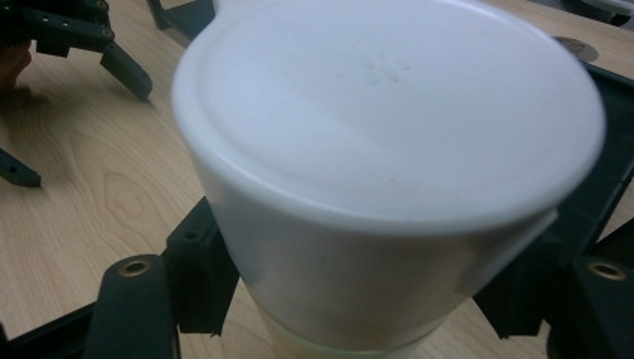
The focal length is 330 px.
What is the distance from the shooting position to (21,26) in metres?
0.241

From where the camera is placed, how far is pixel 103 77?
0.974ft
